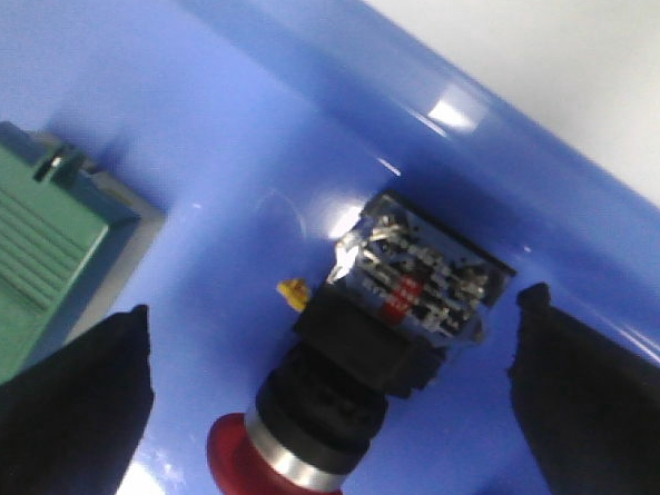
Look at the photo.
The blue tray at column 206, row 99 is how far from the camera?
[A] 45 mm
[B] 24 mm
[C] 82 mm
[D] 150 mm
D
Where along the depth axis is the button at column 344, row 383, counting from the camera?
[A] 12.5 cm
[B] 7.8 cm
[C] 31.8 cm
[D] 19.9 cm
A
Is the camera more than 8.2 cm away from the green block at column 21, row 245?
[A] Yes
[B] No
A
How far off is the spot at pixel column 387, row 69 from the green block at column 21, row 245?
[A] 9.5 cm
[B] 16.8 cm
A
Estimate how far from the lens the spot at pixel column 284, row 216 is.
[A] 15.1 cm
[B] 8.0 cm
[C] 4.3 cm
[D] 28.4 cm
A
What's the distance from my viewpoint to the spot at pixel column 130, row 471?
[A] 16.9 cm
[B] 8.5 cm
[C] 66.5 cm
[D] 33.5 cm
A
